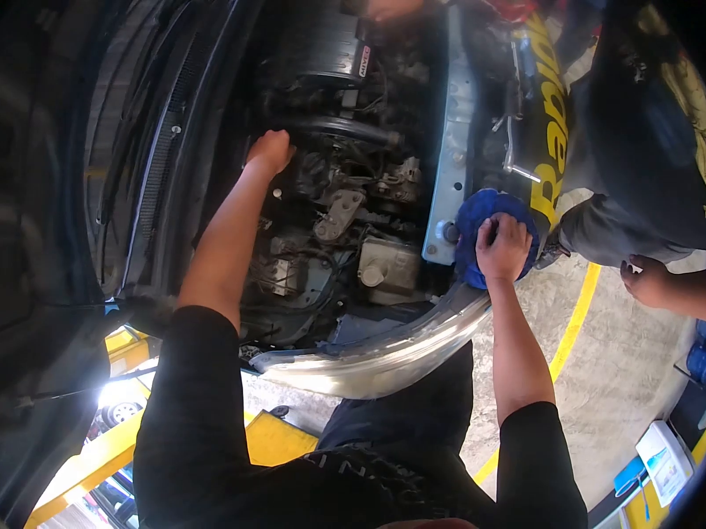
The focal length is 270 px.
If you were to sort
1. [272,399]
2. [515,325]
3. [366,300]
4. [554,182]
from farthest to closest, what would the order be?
1. [272,399]
2. [366,300]
3. [554,182]
4. [515,325]

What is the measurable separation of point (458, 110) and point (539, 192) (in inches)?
8.82

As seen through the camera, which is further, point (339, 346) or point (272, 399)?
point (272, 399)

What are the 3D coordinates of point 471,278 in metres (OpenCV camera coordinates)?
(0.229, 0.027, 0.490)

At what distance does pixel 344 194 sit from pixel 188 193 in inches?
14.05

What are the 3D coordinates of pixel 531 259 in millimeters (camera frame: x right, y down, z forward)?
(343, -11, 440)

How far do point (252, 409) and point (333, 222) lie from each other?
5.692ft

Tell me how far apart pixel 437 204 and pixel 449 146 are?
0.391ft

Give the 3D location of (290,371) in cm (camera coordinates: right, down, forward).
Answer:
(-12.4, 21.7, 51.1)

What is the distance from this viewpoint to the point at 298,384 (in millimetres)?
523

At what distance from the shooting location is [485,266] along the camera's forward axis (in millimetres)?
452

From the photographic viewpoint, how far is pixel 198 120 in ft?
1.308

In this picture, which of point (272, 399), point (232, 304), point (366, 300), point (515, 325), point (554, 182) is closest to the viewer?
point (232, 304)

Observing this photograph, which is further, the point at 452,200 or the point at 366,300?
the point at 366,300

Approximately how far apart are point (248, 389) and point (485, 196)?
186.7 cm

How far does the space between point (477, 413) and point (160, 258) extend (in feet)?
2.647

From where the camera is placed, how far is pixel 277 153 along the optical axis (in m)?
0.431

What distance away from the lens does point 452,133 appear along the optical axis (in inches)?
18.20

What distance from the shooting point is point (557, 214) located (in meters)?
0.953

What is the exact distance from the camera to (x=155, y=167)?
1.296 ft

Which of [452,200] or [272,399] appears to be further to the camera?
[272,399]

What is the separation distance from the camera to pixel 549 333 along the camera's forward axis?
3.632 feet

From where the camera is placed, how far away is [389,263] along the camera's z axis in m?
0.663
